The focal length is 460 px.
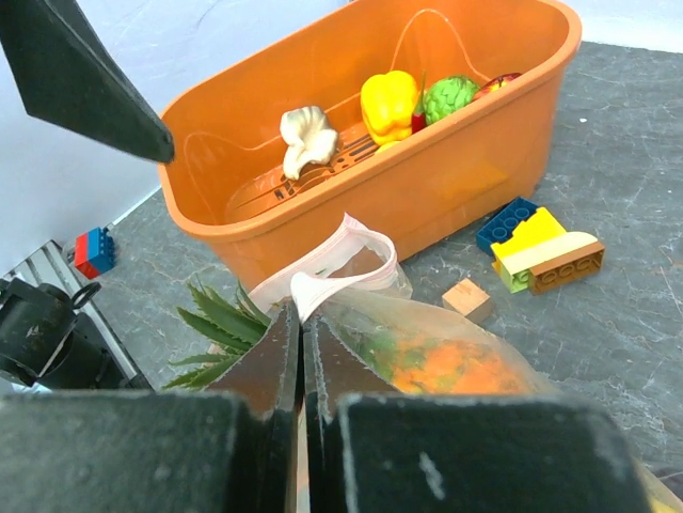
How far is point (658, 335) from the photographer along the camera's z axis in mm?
381

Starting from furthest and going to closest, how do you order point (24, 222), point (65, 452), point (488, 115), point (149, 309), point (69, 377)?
point (24, 222) > point (149, 309) > point (69, 377) > point (488, 115) > point (65, 452)

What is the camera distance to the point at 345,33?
0.549 metres

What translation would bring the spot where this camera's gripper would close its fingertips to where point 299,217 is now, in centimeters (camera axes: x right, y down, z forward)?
(-2.0, -4.7, 20.7)

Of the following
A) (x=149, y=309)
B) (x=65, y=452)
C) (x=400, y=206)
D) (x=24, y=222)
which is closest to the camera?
(x=65, y=452)

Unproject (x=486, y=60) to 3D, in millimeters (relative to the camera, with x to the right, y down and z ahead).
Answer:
(162, -221, 532)

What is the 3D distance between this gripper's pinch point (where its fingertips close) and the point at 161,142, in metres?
0.088

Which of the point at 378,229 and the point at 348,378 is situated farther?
the point at 378,229

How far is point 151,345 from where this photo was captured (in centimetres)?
51.4

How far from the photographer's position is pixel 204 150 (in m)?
0.544

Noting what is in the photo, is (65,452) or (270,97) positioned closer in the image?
(65,452)

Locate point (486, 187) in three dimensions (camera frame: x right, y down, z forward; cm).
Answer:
(13.3, -6.4, 43.7)

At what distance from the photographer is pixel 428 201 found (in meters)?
0.414

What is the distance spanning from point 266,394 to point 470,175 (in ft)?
1.217

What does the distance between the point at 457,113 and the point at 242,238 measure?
0.613 feet

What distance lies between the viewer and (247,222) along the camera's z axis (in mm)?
342

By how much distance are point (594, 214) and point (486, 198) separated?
11.2 centimetres

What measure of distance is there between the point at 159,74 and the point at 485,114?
56.0cm

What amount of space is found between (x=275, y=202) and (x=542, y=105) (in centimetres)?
31.4

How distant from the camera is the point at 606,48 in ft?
2.040

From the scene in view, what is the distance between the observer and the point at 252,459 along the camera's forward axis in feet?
0.139

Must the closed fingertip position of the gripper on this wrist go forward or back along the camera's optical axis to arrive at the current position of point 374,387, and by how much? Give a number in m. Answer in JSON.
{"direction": "back", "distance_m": 0.068}

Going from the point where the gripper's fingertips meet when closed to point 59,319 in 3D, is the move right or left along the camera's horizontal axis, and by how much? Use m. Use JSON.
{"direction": "left", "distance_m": 0.258}

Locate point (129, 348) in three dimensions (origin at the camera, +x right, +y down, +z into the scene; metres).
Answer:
(-0.247, 0.108, 0.520)

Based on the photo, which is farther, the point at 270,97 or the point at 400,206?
the point at 270,97

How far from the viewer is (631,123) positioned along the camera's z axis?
0.530m

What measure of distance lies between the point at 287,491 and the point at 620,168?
1.761ft
